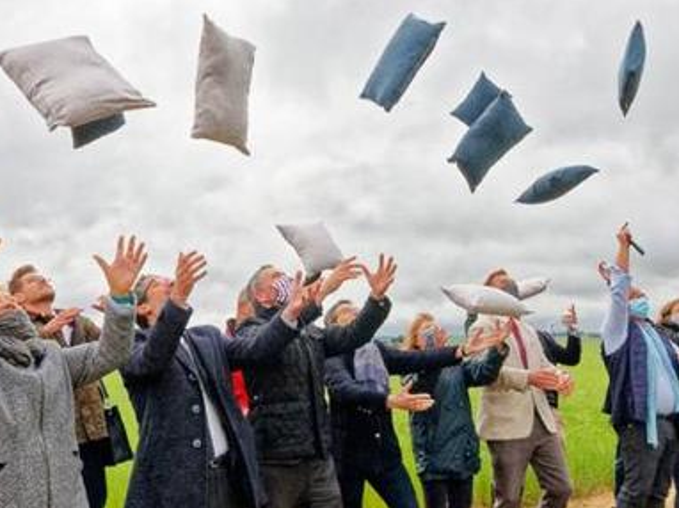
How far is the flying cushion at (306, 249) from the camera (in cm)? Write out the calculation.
Endpoints: (282, 223), (316, 277)
True size ~ 33.2 cm
Size in the image = sqrt((316 - 282)**2 + (277 - 223)**2) = 64 px
Focal length ~ 960 px
Distance = focal length * true size / size in the image = 960 * 33.2 / 64 = 498.0 cm
